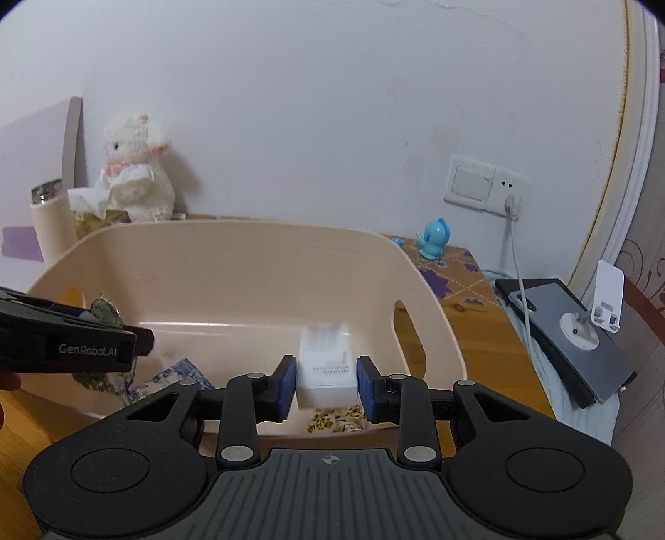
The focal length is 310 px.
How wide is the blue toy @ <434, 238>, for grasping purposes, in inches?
1.8 in
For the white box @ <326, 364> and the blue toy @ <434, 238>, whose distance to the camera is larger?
the blue toy
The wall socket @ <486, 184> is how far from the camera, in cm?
50.4 cm
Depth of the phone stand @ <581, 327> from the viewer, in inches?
17.3 in
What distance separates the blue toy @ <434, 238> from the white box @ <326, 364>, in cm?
41.5 cm
